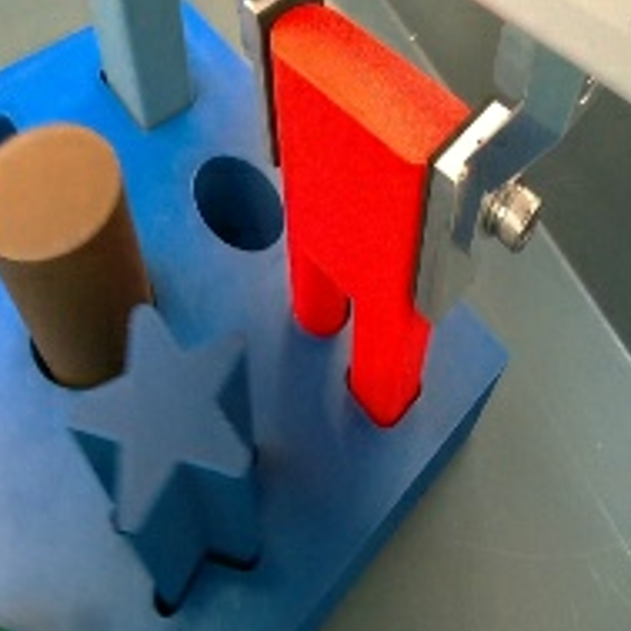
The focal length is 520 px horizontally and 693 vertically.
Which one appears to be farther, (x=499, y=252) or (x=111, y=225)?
(x=499, y=252)

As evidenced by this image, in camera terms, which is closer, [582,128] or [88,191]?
[88,191]

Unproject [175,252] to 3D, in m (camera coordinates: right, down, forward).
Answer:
(-0.054, -0.018, 0.203)

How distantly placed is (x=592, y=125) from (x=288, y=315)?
0.175 metres

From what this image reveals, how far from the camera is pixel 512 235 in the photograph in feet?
0.354

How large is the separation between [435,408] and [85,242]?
122mm

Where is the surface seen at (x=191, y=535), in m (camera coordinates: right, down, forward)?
(-0.032, 0.044, 0.139)

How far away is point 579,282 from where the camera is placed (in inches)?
10.58

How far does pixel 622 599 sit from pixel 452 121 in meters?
0.174

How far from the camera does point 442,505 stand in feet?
0.706

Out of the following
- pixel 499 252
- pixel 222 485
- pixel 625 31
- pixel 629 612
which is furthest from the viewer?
pixel 499 252

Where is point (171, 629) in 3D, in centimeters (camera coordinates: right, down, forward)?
(-4.0, 6.5, 14.6)

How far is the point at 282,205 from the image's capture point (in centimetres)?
22.5

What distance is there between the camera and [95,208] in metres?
0.145

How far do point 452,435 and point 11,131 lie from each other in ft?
0.685

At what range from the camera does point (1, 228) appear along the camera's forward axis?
5.49 inches

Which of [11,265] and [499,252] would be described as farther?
[499,252]

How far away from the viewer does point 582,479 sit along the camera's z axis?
0.730 feet

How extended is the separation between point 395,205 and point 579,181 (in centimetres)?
19.2

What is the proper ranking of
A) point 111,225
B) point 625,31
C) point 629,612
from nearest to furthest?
1. point 625,31
2. point 111,225
3. point 629,612

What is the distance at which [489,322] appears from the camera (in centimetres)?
25.5

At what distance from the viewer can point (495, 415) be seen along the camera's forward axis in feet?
0.767

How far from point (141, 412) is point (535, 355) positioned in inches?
7.56
